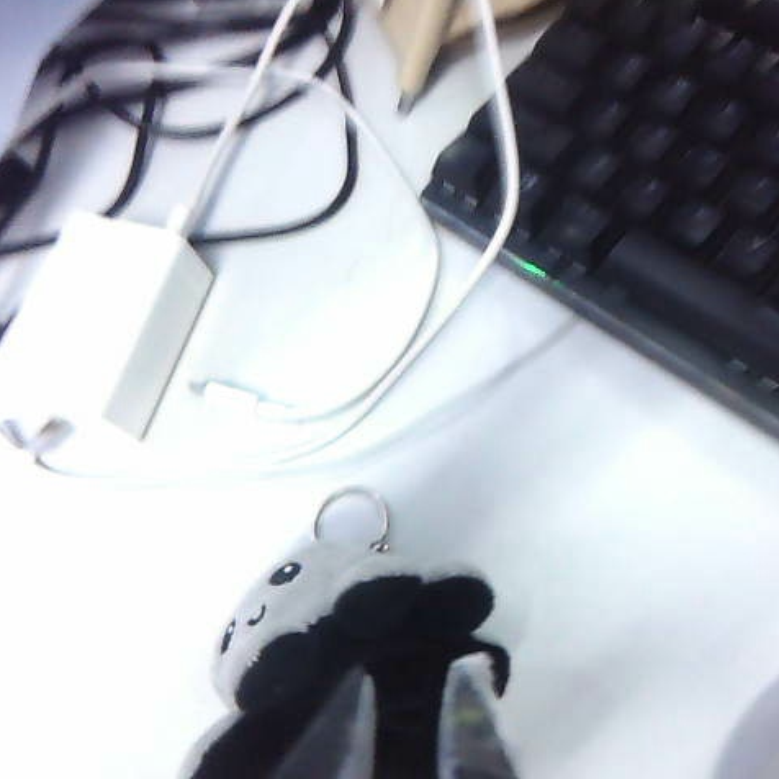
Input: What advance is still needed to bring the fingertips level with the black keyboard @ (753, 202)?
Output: Approximately 6.7 in.
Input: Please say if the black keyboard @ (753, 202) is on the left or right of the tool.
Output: right
